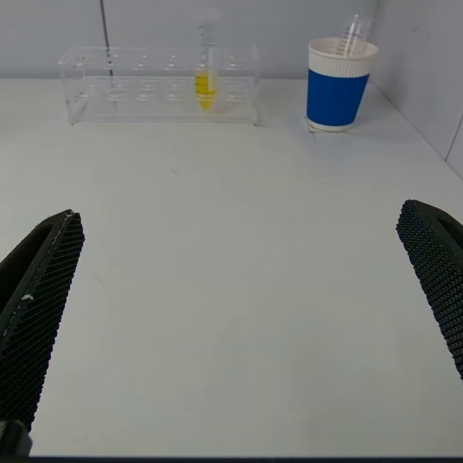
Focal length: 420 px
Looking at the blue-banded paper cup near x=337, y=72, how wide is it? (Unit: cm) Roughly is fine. 6cm
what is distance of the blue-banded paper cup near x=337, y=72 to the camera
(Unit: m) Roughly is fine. 0.45m
